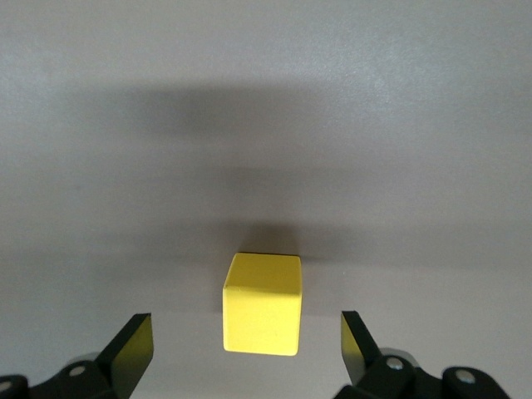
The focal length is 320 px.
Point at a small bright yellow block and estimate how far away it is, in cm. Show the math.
Location: (263, 293)
Opposite edges: (259, 353), (264, 254)
Span in pixels = √((264 - 259)² + (353 - 254)²) = 99 px
Real span ≈ 6.7 cm
Depth = focal length · real span / span in pixels = 320 · 6.7 / 99 = 21.7 cm
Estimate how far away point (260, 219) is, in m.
0.234
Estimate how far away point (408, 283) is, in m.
0.242
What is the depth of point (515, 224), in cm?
22.3
